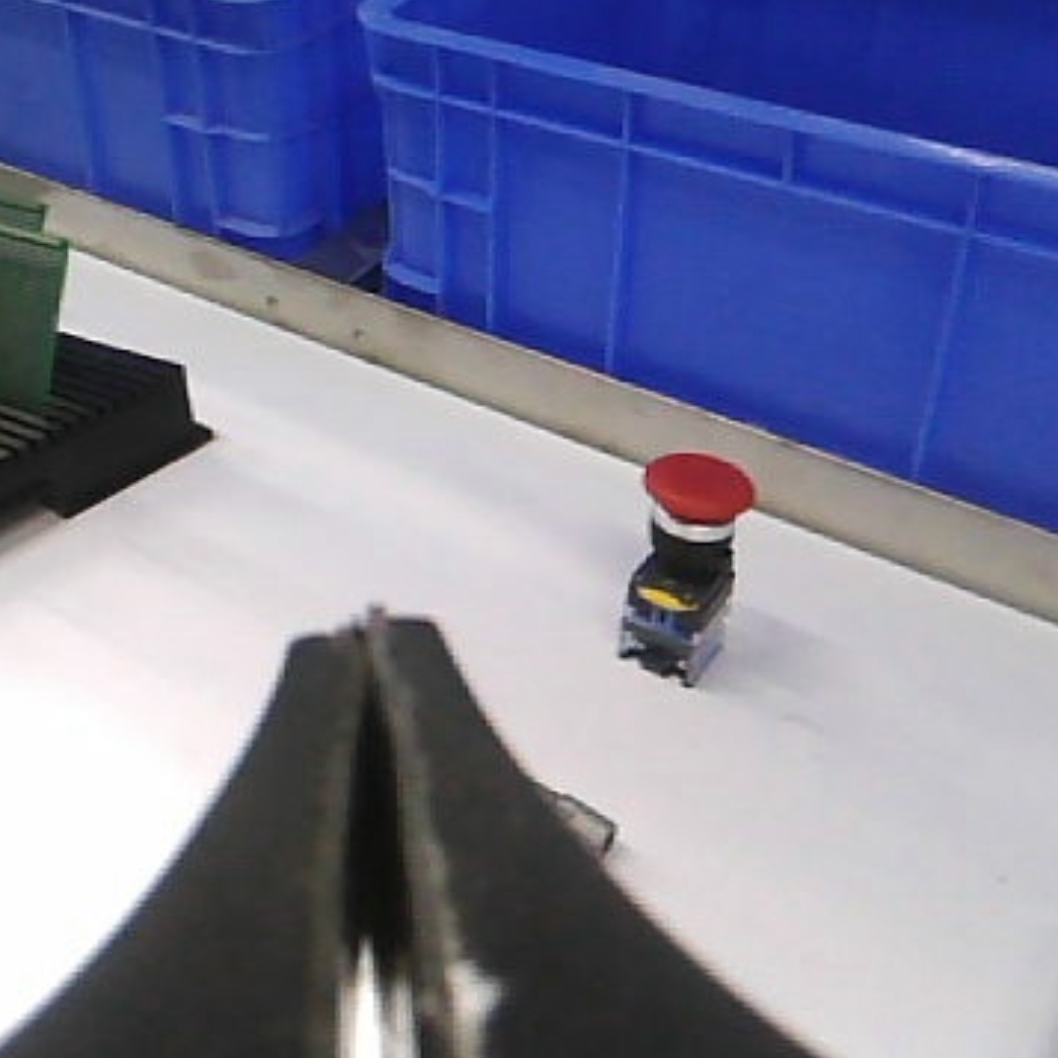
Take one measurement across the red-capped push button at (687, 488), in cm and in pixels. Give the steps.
Real size ≈ 3.7 cm
Edges: (647, 488), (754, 488)
Apparent size = 754 - 647 = 107 px
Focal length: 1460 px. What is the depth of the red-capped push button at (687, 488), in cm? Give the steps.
Depth = focal length * real size / apparent size = 1460 * 3.7 / 107 = 50.5 cm
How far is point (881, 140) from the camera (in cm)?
54.1
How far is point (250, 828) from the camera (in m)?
0.084
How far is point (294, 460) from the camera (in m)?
0.656
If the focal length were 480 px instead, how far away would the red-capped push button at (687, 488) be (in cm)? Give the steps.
Depth = focal length * real size / apparent size = 480 * 3.7 / 107 = 16.6 cm
